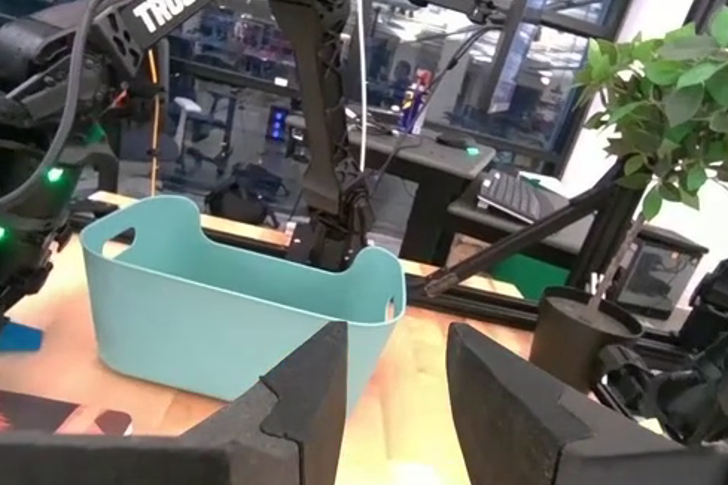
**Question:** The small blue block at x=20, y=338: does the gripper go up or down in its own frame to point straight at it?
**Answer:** Down.

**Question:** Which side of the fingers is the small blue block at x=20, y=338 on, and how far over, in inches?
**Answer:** Left 11in.

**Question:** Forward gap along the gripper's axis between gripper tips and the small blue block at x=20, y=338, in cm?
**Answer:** 26cm.

